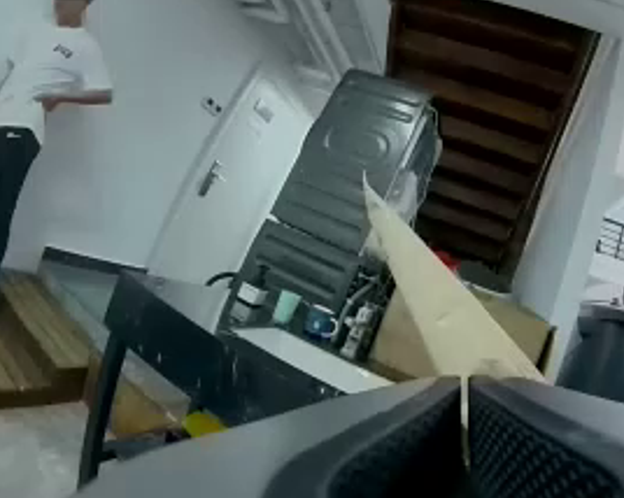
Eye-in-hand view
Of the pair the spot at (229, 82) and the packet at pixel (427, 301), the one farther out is the spot at (229, 82).
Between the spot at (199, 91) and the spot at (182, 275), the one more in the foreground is the spot at (199, 91).
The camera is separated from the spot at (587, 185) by 108 centimeters.
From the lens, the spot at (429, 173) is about 177 centimeters away.
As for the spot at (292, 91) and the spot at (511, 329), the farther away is the spot at (292, 91).
